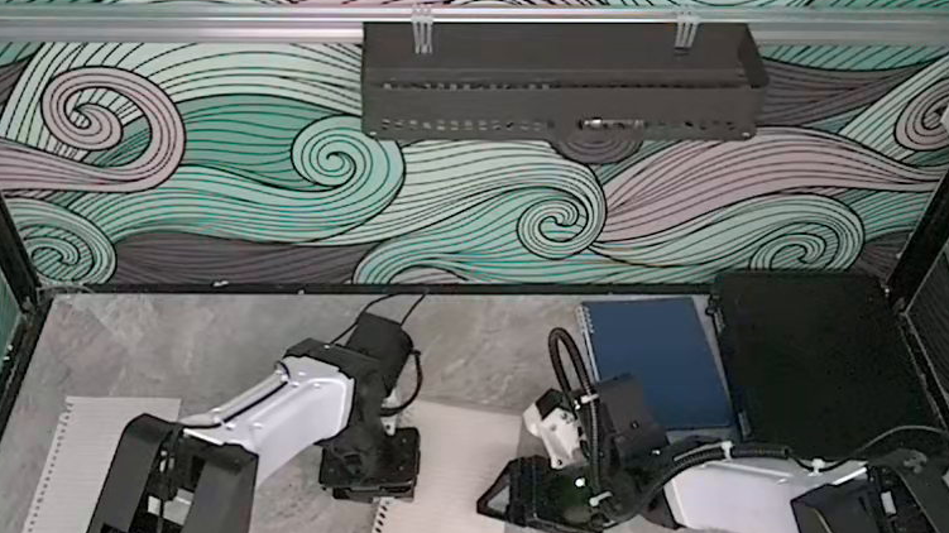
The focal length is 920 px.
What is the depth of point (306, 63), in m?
1.023
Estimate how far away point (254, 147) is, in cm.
111.9
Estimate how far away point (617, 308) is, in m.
1.212
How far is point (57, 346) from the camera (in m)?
1.182
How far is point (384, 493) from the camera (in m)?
0.936
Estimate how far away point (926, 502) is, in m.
0.559
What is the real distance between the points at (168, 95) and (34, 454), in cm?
44.4
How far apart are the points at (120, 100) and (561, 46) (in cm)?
50.6
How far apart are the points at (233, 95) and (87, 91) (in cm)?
16.6
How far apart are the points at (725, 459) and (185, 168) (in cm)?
75.3
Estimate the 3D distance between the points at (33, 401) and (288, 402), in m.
0.565
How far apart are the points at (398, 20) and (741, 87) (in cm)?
36.2
